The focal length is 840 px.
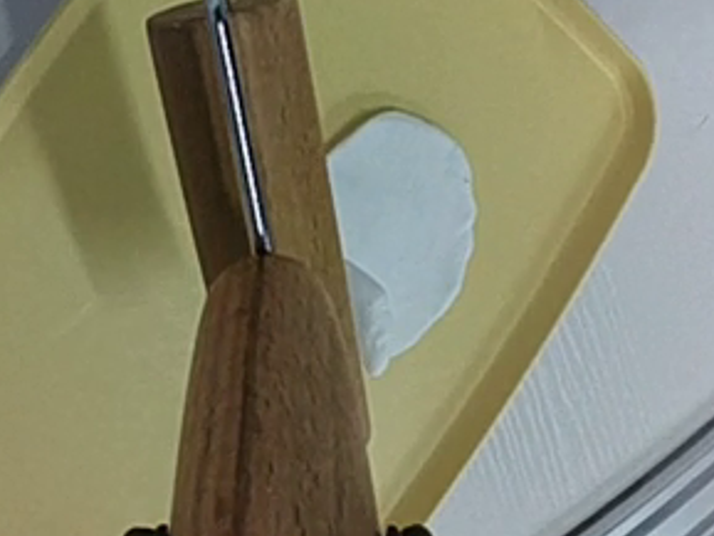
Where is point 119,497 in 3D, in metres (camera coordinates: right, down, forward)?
(-0.082, 0.084, 0.285)

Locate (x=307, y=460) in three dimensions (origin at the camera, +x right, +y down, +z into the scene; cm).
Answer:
(-0.5, 2.2, 9.3)

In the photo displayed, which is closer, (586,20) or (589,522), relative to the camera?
(586,20)

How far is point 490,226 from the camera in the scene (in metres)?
0.326

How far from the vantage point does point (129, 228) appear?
269 mm

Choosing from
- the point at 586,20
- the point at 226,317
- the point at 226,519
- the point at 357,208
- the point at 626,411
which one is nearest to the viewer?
the point at 226,519

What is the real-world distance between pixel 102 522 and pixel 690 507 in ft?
0.934

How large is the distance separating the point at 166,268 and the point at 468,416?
0.138 metres

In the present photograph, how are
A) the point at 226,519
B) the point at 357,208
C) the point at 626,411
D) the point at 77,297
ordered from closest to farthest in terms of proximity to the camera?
1. the point at 226,519
2. the point at 77,297
3. the point at 357,208
4. the point at 626,411

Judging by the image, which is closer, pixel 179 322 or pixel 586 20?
pixel 179 322

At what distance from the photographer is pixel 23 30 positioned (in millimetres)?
243

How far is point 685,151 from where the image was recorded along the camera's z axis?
0.367 m

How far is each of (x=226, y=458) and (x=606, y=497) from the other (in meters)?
0.337

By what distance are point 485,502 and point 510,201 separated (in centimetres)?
13.0

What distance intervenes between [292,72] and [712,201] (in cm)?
29.8

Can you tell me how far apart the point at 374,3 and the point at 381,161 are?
0.057 meters

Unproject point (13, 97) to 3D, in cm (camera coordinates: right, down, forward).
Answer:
(-10.8, -5.2, 24.5)

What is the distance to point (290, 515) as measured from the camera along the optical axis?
0.084 m

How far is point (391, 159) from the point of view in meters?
0.298

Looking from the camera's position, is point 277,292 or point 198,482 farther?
point 277,292

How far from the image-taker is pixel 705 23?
359 millimetres

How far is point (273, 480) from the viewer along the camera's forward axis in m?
0.088

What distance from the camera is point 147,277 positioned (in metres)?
0.274
